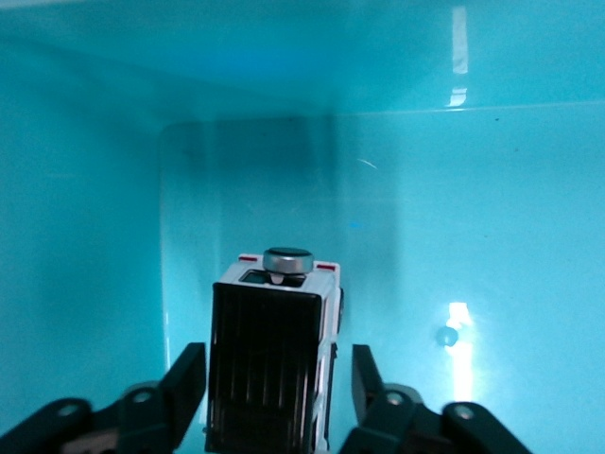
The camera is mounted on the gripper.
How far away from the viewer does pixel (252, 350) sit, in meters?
Somewhere near 0.134 m.
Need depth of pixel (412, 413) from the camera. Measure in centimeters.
Depth: 10.6 cm.
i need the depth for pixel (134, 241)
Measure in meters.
0.208 m or so.
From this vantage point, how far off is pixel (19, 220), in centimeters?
It's roughly 15.3 cm from the lens.
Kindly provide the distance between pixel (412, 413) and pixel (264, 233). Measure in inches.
My estimate is 5.0 in.
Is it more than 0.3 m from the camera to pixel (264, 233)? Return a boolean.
False
